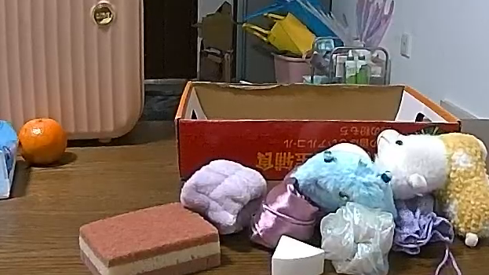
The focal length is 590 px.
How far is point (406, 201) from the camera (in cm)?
52.0
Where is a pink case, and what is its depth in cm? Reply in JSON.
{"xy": [36, 51], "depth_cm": 69.2}
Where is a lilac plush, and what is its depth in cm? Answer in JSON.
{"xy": [224, 192], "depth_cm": 48.5}
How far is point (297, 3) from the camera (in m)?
2.88
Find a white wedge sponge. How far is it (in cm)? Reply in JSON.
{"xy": [295, 263], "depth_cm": 44.8}
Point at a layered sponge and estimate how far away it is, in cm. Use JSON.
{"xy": [150, 247], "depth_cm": 42.6}
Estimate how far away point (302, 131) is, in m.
0.64
